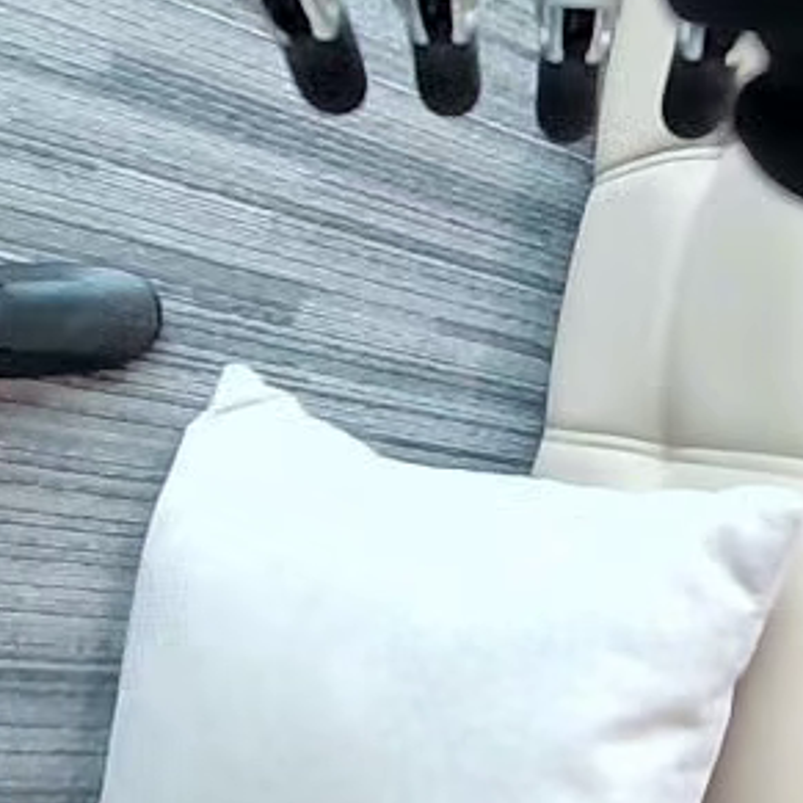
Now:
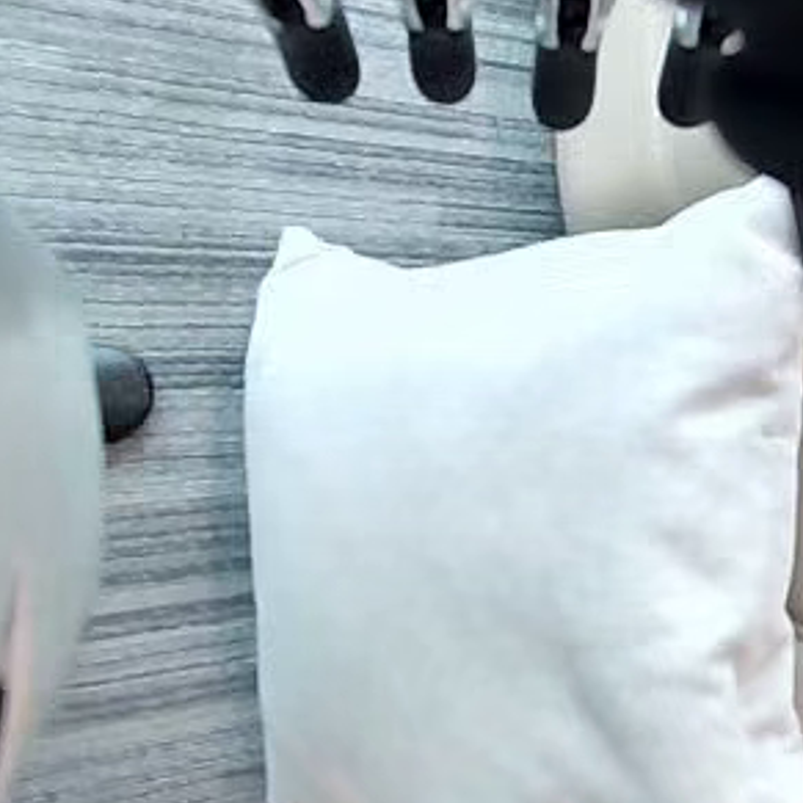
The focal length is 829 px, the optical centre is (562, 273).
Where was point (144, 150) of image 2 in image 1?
[58, 554]
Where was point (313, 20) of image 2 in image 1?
on the gripper
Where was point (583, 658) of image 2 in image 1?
out of view
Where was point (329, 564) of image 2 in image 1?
out of view
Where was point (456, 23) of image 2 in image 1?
on the gripper
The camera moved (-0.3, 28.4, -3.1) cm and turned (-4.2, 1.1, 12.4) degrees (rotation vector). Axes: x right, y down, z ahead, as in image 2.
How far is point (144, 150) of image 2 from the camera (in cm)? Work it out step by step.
In image 1: (58, 554)
Lens distortion: small
Corrected for the turn = (58, 554) rotated by (4.2, -1.1, -12.4) degrees = (115, 592)
Shift in y = 592 − 150 = 442 px
Pixels from centre = 592 − 273 = 319 px
Depth = (focal length × move down − pixels from centre × move ahead) ÷ shift = (829 × 28.4 − 319 × (-3.1)) ÷ 442 = (23543.6 − (-988.9)) ÷ 442 = 24532.5 ÷ 442 = 55.5 cm
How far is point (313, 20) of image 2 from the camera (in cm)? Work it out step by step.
In image 1: it moves with the camera, so can't triangulate
Estimated depth ≈ 15.1 cm
